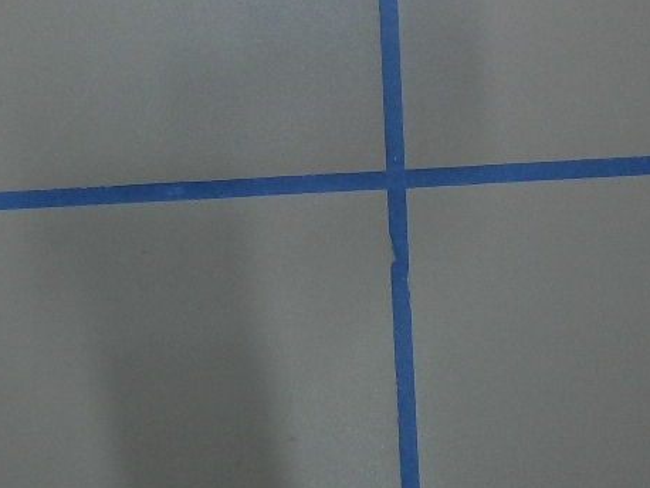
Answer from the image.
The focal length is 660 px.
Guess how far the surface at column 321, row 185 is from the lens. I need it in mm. 353 millimetres.
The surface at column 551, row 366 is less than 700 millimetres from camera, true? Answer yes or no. Yes.
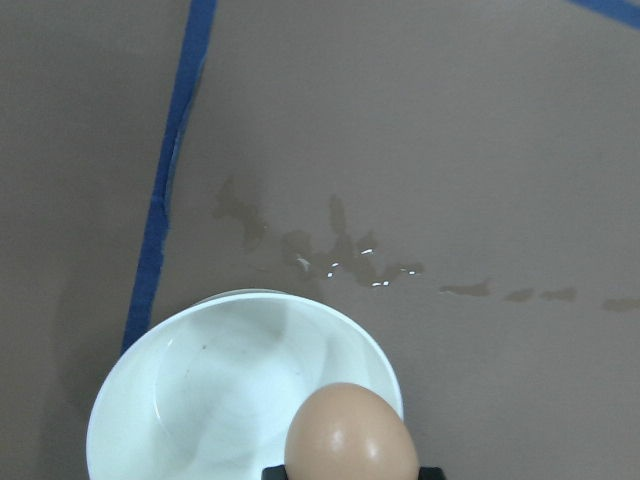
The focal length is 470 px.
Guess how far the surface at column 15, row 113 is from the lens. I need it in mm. 187 millimetres.
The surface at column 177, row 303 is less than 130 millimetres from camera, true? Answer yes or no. No.
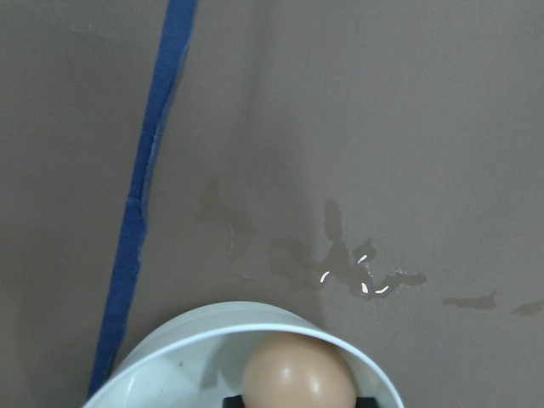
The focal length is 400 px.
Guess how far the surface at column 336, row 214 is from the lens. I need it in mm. 168 millimetres.
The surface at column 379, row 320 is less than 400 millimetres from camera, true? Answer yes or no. Yes.
